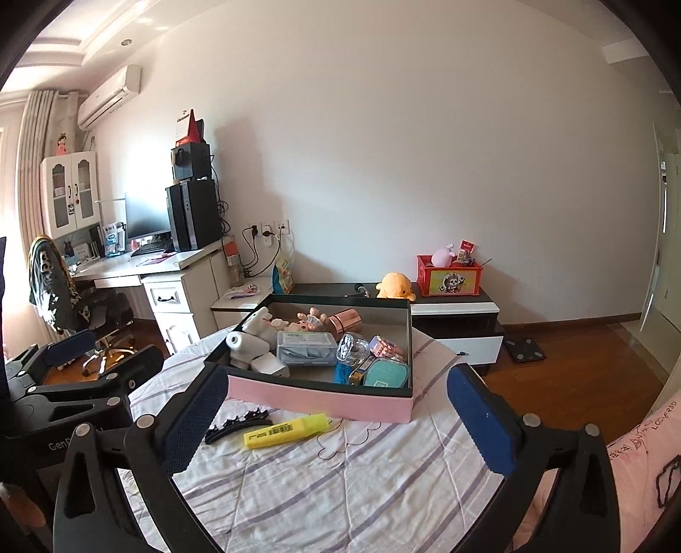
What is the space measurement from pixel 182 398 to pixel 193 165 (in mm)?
1455

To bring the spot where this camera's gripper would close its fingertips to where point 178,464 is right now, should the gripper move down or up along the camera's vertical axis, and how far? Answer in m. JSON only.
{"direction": "down", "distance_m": 0.018}

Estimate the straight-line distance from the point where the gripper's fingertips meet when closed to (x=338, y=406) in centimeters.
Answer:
19.5

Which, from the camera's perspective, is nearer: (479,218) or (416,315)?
(416,315)

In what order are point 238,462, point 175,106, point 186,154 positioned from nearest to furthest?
point 238,462 → point 186,154 → point 175,106

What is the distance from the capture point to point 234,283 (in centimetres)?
149.6

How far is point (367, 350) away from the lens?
379mm

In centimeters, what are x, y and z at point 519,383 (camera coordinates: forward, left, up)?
(113.1, -101.8, -51.3)

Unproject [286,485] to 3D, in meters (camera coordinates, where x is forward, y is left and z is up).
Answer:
(0.215, 0.051, -0.202)

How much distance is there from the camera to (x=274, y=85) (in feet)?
3.799

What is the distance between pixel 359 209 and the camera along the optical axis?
140.0cm

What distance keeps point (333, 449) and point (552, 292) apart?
195.0 cm

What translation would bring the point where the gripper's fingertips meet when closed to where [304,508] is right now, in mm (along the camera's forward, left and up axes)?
(60, 31, -175)

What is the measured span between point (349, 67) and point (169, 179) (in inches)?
49.63

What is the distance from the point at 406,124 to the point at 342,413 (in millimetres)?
1436

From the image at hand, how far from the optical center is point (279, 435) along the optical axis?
0.880 feet

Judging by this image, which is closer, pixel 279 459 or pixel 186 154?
pixel 279 459

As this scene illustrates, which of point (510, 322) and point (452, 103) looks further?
point (510, 322)

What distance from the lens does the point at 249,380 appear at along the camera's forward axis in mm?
314

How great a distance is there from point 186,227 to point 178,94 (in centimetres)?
107.9

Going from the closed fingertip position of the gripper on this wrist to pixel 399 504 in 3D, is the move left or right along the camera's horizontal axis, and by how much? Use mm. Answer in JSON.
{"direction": "right", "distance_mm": 61}

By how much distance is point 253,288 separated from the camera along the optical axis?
1.391 meters

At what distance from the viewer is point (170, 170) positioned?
4.598 feet

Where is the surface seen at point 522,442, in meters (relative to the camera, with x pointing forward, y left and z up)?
(0.054, -0.056, -0.045)

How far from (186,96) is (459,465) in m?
2.136

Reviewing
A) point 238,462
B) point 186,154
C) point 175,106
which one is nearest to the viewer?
point 238,462

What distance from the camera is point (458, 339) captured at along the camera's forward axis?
1.185 meters
